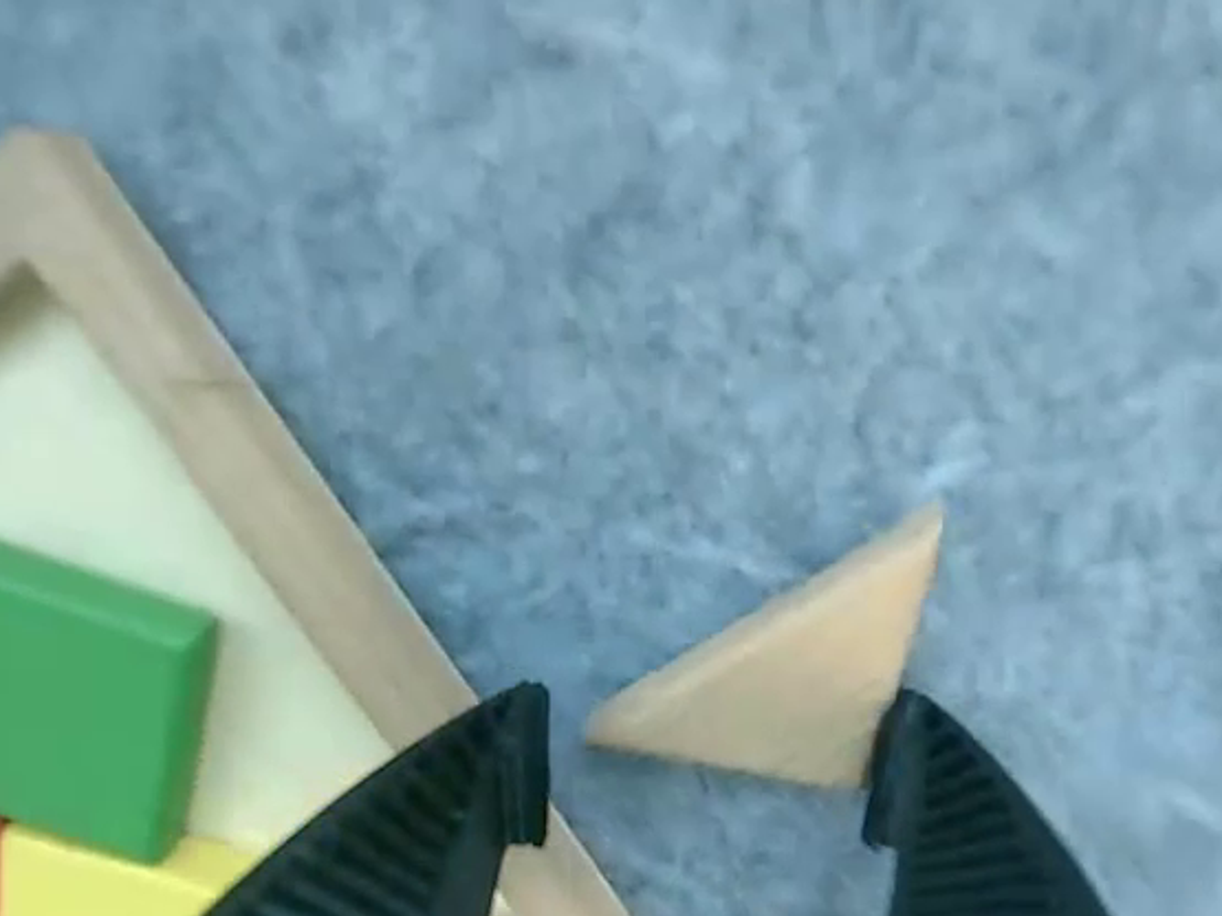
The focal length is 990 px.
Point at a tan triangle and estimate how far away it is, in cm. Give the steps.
Position in the image: (789, 661)
Opposite edges: (756, 613), (861, 785)
Apparent span = sqrt((861 - 756)^2 + (785 - 613)^2) = 202 px
Actual span ≈ 2.4 cm
Depth = focal length * actual span / apparent span = 990 * 2.4 / 202 = 11.8 cm
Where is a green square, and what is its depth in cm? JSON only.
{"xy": [53, 694], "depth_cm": 12.4}
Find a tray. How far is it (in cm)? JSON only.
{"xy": [190, 397], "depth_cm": 11.1}
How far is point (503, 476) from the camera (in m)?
0.118
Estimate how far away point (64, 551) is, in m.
0.126
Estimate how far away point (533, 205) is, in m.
0.108
